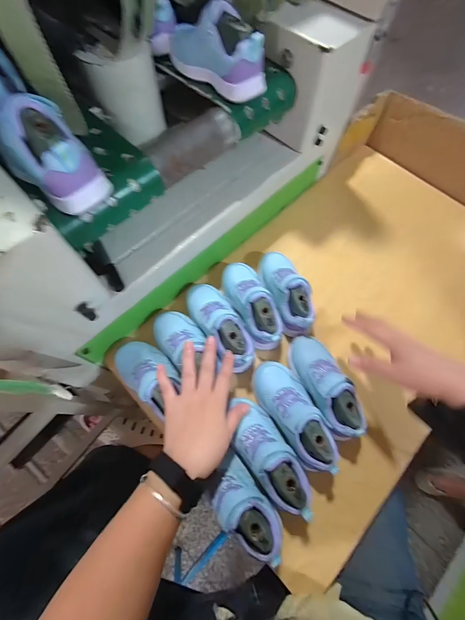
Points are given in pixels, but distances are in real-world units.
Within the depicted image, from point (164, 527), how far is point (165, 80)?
614 mm

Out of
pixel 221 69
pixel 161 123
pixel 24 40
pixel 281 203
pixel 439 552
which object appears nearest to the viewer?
pixel 24 40

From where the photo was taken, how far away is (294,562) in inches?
16.08

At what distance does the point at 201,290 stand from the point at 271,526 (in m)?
0.36

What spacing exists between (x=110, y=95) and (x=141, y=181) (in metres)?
0.15

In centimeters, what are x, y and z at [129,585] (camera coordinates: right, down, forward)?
(-9.8, 26.1, 28.2)

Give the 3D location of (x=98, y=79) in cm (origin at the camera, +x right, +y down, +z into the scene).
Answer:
(-17.9, -30.9, 36.7)

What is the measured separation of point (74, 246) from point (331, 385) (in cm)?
39.6

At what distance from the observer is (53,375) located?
0.44 meters

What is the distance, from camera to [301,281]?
1.579 ft

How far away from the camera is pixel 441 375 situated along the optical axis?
33.0cm

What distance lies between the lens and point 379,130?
68.1 centimetres

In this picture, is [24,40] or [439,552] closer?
[24,40]

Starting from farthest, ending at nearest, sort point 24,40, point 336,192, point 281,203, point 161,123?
point 336,192
point 281,203
point 161,123
point 24,40

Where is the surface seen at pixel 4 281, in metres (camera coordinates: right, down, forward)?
(-0.209, -0.027, 0.260)

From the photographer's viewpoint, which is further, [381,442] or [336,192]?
[336,192]

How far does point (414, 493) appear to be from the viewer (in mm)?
1092

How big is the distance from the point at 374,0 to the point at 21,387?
67.0 centimetres

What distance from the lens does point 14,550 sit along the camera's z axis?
0.40 meters

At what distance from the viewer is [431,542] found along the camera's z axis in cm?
104.2

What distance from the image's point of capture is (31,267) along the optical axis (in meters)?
0.27

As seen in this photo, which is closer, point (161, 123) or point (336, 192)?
point (161, 123)

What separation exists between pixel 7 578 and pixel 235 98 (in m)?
0.71
